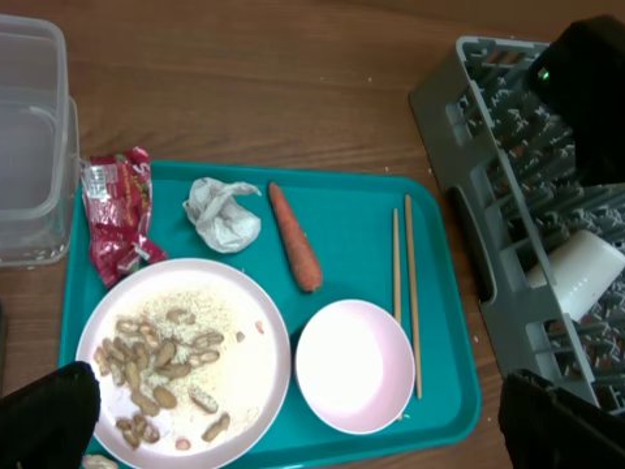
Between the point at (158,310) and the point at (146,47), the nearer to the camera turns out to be the point at (158,310).
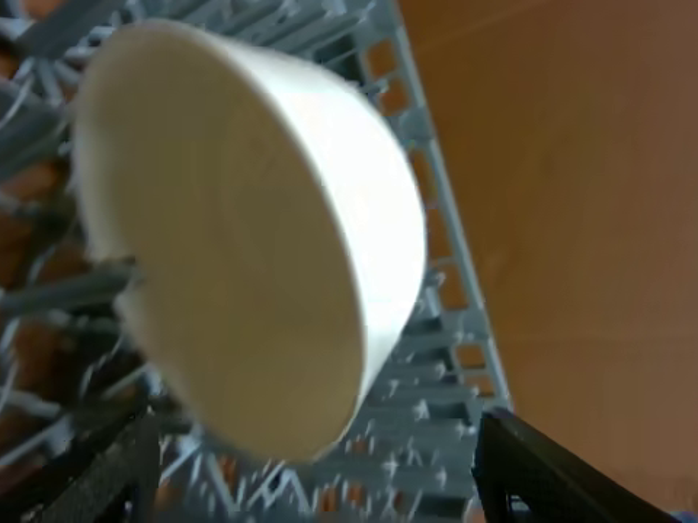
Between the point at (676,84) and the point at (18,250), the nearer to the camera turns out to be the point at (18,250).
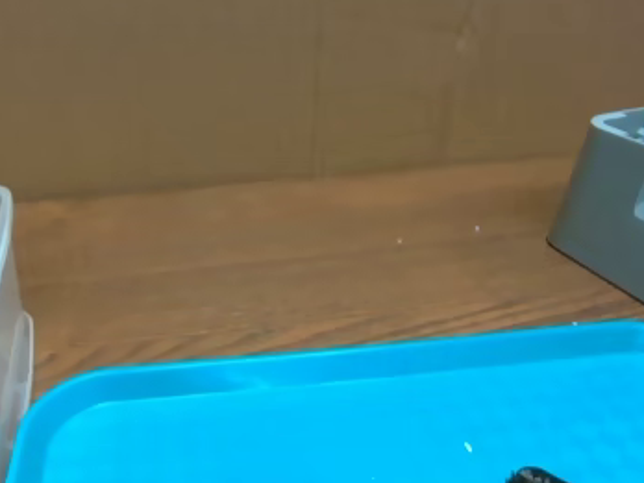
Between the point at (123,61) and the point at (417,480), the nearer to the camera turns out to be the point at (417,480).
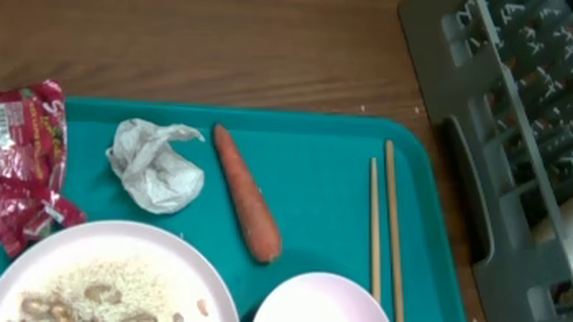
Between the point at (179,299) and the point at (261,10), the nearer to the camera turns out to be the point at (179,299).
